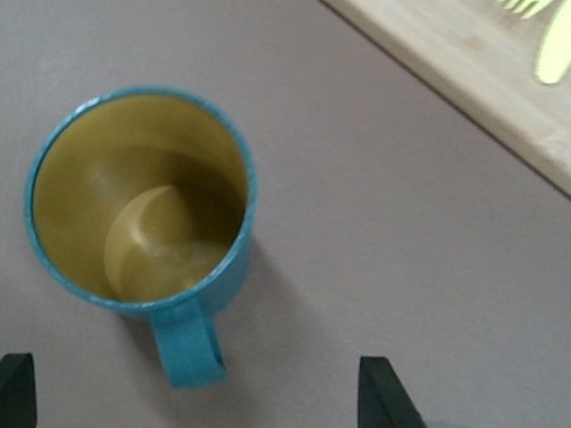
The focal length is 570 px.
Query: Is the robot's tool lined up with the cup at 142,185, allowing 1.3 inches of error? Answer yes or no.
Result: no
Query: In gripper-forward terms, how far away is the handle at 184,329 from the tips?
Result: The handle at 184,329: 3.2 centimeters.
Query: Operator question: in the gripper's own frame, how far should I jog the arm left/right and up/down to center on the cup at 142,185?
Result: Move 3.6 centimeters to the left and 4.6 centimeters up.
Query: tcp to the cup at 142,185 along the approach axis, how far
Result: The cup at 142,185: 13.1 centimeters.
